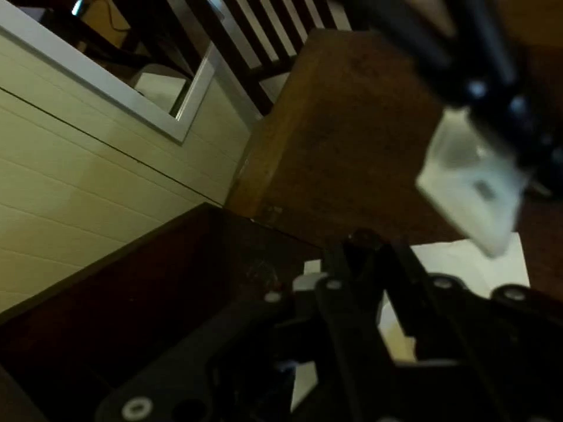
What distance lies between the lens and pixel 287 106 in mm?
667

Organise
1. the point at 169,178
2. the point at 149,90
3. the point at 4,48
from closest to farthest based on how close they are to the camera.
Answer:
the point at 4,48 → the point at 169,178 → the point at 149,90

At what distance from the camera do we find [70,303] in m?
0.493

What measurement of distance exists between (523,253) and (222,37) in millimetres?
760

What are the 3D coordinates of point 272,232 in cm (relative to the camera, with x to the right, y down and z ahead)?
(-1.3, 3.0, 60.2)

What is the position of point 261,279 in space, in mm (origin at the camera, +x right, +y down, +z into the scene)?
(-28, 94, 587)

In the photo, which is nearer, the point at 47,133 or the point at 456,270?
the point at 456,270

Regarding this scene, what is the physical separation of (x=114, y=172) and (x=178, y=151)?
0.187m

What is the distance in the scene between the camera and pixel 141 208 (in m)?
1.068

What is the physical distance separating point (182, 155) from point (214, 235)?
0.535 meters

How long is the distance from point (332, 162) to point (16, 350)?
429mm

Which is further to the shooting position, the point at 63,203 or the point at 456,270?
the point at 63,203

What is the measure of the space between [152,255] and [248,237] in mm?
133

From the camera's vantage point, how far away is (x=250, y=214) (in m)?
0.630

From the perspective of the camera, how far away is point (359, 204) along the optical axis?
55.3 centimetres

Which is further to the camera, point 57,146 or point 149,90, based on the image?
point 149,90

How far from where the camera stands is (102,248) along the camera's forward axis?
1017 millimetres

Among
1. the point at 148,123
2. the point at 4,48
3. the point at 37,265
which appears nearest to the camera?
the point at 4,48

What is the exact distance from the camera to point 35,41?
755 millimetres

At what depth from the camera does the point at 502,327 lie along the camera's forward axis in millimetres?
99

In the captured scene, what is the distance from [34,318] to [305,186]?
1.174 feet

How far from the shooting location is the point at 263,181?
63.9cm

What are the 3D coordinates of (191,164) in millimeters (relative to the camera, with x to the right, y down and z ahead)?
(-242, -125, 1162)
